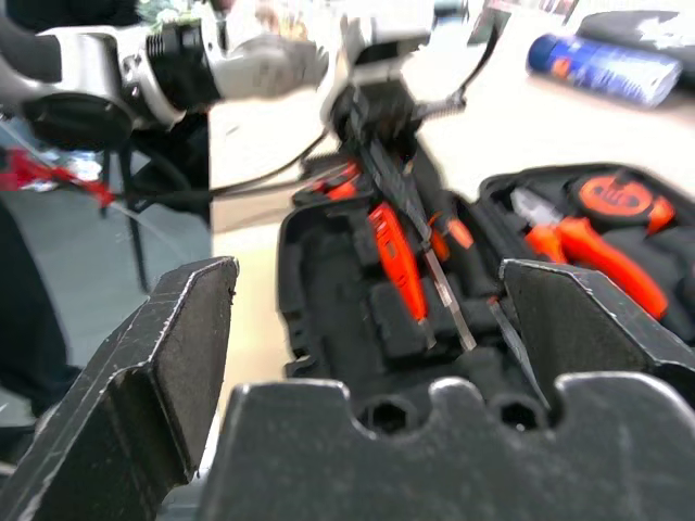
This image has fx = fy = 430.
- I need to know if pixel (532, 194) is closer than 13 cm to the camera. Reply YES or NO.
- NO
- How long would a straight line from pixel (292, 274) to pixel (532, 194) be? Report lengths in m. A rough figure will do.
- 0.19 m
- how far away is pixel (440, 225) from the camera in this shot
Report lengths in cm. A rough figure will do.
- 29 cm
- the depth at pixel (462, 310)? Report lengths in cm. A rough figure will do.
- 24 cm
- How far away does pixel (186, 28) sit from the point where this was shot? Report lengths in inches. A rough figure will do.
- 10 in
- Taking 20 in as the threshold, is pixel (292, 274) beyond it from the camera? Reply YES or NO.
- NO
